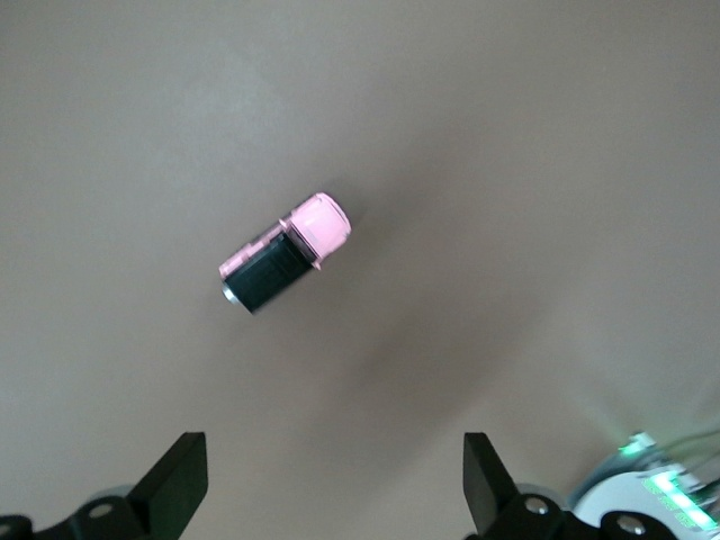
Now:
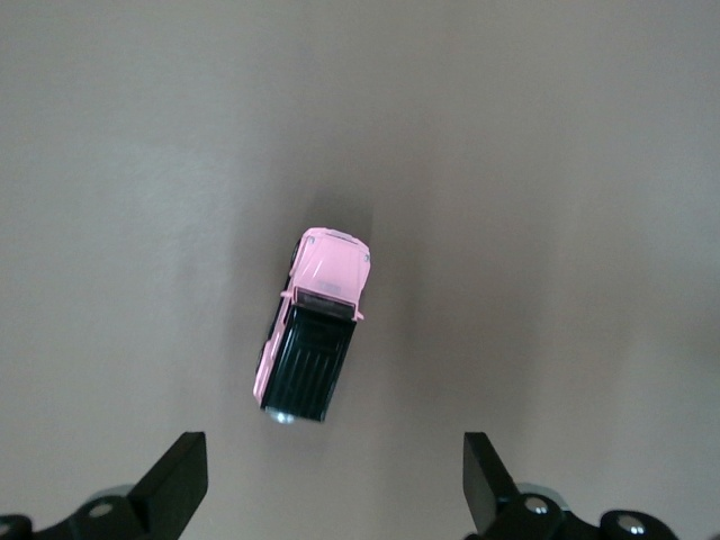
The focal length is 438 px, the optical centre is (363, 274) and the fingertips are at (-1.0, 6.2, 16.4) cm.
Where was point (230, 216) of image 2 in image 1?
[279, 152]
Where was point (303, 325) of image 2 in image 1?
[281, 247]
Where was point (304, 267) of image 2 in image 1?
[304, 214]
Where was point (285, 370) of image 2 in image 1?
[250, 268]
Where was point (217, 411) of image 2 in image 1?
[187, 268]
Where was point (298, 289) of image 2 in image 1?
[291, 224]
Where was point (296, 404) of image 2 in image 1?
[245, 293]
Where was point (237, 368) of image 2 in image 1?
[218, 248]
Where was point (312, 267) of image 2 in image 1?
[308, 217]
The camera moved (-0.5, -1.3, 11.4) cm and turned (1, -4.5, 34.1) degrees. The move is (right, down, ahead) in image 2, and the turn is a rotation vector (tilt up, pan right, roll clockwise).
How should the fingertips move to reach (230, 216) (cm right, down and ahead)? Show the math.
In image 1: (279, 152)
Lens distortion: small
Corrected for the turn = (279, 152) rotated by (-1, 4.5, -34.1) degrees = (262, 219)
Shift in x = 262 − 230 = 32 px
Pixels from centre = 262 − 363 = -101 px
Depth = (focal length × move right − pixels from centre × move ahead) / shift = (438 × (-0.5) − (-101) × 11.4) / 32 = (-219 − (-1151.4)) / 32 = 932.4 / 32 = 29.1 cm
Right of the camera = (x − centre x) × depth / focal length = (230 − 363) × 29.1 / 438 = -8.8 cm
Down from the camera = (y − centre y) × depth / focal length = (216 − 274) × 29.1 / 438 = -3.9 cm
Offset = (right, down, depth) − fingertips = (-8.8, -3.9, 29.1) − (-1.0, 6.2, 16.4) = (-7.8, -10.1, 12.7) cm
Between the fingers? no
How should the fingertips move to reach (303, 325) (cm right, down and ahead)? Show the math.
In image 1: (281, 247)
Lens distortion: small
Corrected for the turn = (281, 247) rotated by (-1, 4.5, -34.1) degrees = (315, 295)
Shift in y = 295 − 325 = -30 px
Pixels from centre = 295 − 274 = 21 px
Depth = (focal length × move down − pixels from centre × move ahead) / shift = (438 × (-1.3) − 21 × 11.4) / (-30) = (-569.4 − 239.4) / (-30) = -808.8 / (-30) = 27.0 cm
Right of the camera = (x − centre x) × depth / focal length = (303 − 363) × 27.0 / 438 = -3.7 cm
Down from the camera = (y − centre y) × depth / focal length = (325 − 274) × 27.0 / 438 = 3.1 cm
Offset = (right, down, depth) − fingertips = (-3.7, 3.1, 27.0) − (-1.0, 6.2, 16.4) = (-2.7, -3.1, 10.6) cm
Between the fingers? no
